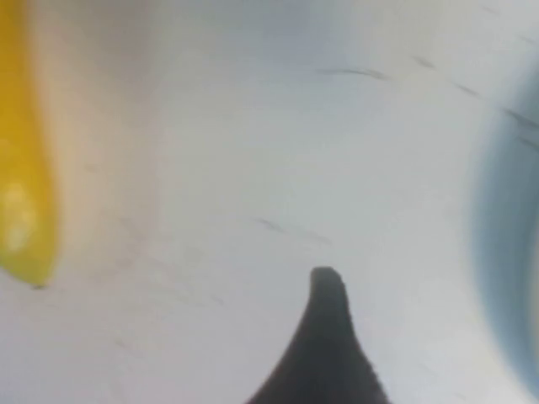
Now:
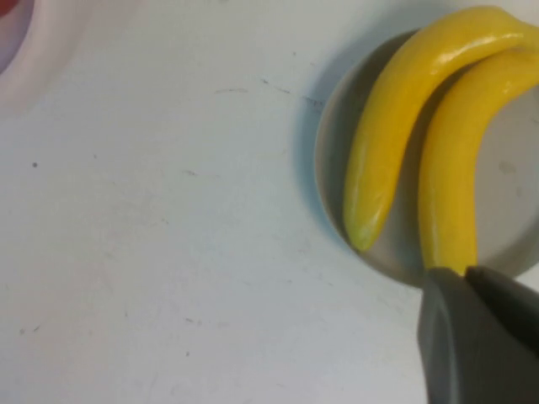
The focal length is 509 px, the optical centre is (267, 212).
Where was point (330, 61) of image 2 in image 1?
out of view
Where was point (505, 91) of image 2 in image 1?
out of view
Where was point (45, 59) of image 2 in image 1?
out of view
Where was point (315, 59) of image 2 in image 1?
[534, 19]
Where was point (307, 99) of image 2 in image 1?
[501, 101]
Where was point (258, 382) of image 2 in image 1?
out of view
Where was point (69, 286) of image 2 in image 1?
[33, 368]
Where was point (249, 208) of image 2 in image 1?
[351, 286]
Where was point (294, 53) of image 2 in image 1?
[494, 0]
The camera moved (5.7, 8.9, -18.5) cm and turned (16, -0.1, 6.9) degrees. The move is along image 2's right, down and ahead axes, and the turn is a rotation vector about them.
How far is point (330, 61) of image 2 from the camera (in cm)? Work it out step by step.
Same point in image 1: out of view, so can't triangulate
Estimated depth ≈ 38.8 cm
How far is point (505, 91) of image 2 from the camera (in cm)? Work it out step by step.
Same point in image 1: out of view, so can't triangulate
Estimated depth ≈ 34.9 cm
